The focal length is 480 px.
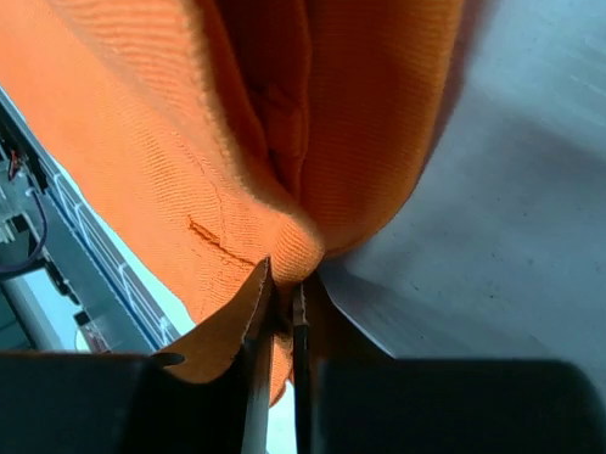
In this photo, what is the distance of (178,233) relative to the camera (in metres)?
0.198

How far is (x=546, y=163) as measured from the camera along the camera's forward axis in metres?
0.073

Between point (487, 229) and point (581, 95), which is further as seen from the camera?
point (487, 229)

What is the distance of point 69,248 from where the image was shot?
26.75 inches

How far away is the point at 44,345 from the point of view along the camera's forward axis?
2.450 meters

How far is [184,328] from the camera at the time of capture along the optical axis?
327mm

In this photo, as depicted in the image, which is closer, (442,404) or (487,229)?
(442,404)

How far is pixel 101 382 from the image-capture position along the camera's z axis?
0.038 meters

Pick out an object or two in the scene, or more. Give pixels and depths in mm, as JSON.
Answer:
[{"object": "orange cloth", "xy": [273, 128], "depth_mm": 102}]

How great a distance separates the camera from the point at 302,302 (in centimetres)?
11.3

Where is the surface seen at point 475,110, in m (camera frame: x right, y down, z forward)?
(0.029, -0.020, 0.079)

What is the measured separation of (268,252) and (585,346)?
0.083 meters

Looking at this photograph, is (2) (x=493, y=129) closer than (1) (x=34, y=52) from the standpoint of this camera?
Yes

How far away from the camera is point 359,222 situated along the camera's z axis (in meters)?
0.109

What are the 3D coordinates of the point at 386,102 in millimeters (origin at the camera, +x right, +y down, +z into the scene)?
(16, -23, 89)

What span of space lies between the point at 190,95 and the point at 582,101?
2.53 inches

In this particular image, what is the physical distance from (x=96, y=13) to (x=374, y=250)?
3.12 inches

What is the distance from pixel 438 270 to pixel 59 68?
210mm
